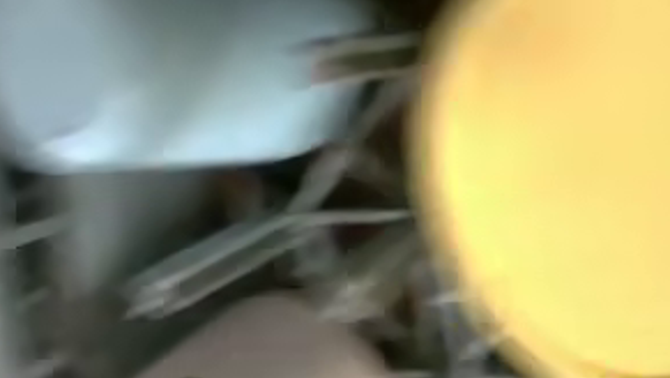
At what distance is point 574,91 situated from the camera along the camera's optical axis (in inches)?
5.29

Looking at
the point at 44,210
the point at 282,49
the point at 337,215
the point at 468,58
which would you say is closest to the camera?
the point at 468,58

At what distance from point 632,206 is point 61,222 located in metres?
0.171

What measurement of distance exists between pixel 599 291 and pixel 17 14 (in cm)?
14.1

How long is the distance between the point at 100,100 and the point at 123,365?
11.7 centimetres

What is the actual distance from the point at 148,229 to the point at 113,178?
0.079 feet

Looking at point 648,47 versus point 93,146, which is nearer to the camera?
point 648,47

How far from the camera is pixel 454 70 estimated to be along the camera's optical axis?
0.155 meters

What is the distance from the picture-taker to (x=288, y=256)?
0.262 m

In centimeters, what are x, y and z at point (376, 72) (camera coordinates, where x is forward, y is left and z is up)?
(22.8, -1.3, 3.6)

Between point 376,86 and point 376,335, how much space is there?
8.4 centimetres

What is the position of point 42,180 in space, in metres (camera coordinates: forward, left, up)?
(0.229, 0.087, 0.003)

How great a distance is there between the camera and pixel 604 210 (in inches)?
5.34

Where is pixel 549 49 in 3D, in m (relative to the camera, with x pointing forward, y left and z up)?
(0.136, -0.040, 0.026)

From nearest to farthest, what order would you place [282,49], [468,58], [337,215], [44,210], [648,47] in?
[648,47] → [468,58] → [282,49] → [44,210] → [337,215]

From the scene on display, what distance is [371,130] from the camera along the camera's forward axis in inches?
9.54

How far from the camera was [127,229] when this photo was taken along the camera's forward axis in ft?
0.847

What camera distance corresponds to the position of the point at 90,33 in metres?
0.165

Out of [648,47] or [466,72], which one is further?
[466,72]

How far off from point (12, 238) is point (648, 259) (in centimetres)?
17.1

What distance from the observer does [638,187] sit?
129 mm

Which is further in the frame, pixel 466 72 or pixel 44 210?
pixel 44 210

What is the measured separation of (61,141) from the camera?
17.9 centimetres
